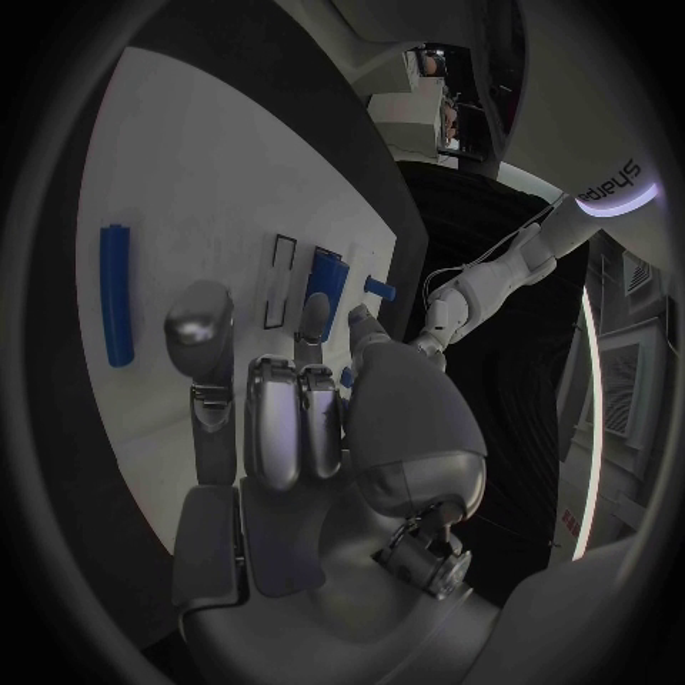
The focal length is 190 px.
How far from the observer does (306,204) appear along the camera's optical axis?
141 mm

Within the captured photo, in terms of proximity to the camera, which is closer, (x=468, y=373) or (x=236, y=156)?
(x=236, y=156)

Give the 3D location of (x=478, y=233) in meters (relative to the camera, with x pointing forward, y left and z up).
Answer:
(1.040, -0.976, 0.603)

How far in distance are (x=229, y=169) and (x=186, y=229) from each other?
0.122 ft

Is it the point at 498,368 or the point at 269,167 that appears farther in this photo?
the point at 498,368

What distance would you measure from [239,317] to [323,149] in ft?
0.436

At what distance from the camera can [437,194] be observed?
45.25 inches

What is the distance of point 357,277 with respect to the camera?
245 millimetres

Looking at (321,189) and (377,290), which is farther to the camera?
(377,290)

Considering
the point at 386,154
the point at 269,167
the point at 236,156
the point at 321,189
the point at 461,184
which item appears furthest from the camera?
the point at 461,184

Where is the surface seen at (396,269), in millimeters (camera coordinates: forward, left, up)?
(385, -124, 124)

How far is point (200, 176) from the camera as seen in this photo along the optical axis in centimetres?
7.2

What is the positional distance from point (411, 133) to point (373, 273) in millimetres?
1349

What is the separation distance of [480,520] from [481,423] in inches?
14.85

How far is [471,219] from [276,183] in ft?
4.904

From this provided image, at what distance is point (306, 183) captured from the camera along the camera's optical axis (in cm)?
13.3

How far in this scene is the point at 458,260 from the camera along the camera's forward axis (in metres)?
1.107

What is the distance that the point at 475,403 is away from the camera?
0.783 metres

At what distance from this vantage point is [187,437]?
3.93 inches

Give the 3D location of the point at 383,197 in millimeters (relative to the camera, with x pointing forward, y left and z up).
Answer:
(248, -67, 170)

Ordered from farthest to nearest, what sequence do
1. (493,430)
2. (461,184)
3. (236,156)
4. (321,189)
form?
1. (461,184)
2. (493,430)
3. (321,189)
4. (236,156)

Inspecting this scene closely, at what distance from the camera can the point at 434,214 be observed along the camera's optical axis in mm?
1173

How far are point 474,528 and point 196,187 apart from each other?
113.9 cm
